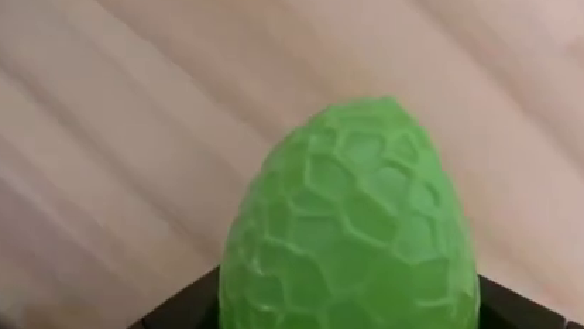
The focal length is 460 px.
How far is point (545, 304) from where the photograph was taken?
0.142m

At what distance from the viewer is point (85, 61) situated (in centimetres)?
13.0

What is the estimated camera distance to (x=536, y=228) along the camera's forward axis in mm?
141

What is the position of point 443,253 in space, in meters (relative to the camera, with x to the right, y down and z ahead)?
(0.024, 0.014, 0.070)

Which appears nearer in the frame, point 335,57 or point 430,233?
point 430,233

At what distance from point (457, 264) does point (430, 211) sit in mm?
10

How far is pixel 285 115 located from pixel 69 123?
2.36 inches

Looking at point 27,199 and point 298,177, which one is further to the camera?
point 27,199

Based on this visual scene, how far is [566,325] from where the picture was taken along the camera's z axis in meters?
0.071

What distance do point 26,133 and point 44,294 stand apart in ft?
0.150

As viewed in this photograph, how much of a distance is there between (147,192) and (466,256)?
0.091 m

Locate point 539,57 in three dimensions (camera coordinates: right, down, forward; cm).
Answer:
(7.5, -3.2, 14.0)

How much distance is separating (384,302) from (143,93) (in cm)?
9.4

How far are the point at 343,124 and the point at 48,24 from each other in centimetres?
9.6

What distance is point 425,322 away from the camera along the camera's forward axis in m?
0.067

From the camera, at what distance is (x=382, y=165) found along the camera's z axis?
71 millimetres

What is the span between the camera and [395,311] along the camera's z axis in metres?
0.066

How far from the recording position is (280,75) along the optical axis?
0.134 m

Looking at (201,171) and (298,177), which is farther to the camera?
(201,171)

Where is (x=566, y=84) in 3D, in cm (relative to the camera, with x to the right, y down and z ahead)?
(8.4, -2.4, 14.1)

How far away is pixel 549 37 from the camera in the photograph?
14.0cm
